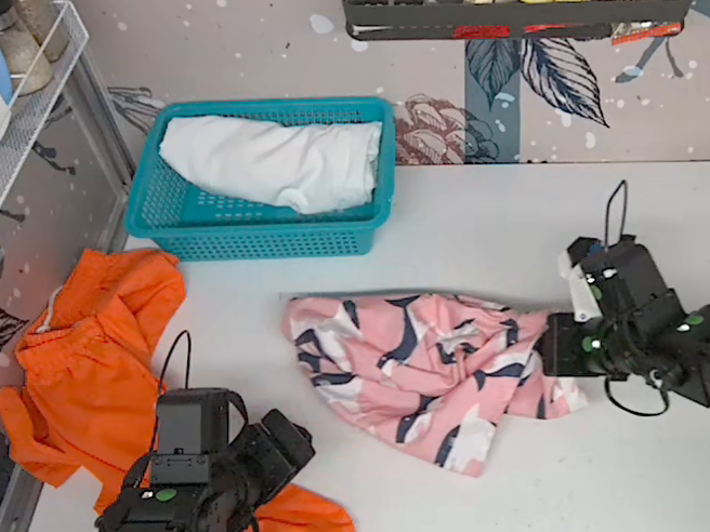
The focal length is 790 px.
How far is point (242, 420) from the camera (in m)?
0.736
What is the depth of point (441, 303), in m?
0.964
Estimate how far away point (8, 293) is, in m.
0.990
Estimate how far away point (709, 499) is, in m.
0.916
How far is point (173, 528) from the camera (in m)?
0.593
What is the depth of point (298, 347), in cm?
98.6
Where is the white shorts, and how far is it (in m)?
(318, 168), 1.151 m
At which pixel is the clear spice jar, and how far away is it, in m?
(33, 38), 0.866 m
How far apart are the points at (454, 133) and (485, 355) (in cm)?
44.6
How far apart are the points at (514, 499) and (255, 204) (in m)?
0.583
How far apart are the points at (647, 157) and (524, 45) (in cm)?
28.3
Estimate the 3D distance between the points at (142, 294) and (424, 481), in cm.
45.1
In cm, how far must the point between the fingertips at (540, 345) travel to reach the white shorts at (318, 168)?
44.4
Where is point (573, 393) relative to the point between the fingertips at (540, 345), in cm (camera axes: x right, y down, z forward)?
3.4, 5.0, -2.5
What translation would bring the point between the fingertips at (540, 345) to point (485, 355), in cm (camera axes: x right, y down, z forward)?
-6.4, 1.3, 1.0
